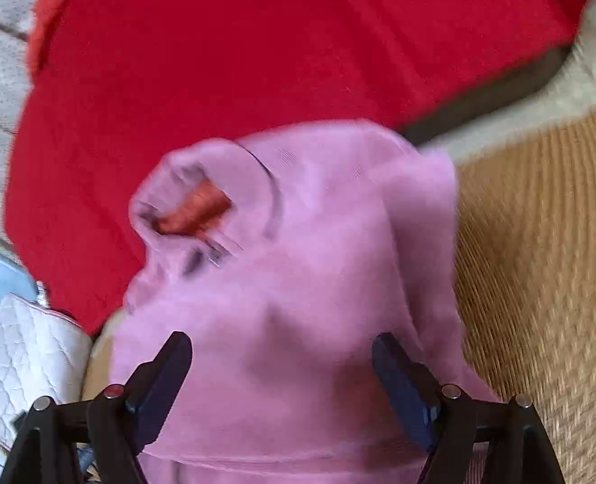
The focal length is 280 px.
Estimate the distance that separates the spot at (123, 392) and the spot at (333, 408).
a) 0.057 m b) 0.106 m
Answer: b
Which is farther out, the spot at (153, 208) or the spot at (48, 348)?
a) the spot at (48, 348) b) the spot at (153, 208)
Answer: a
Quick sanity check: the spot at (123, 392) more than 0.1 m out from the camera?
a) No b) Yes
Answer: a
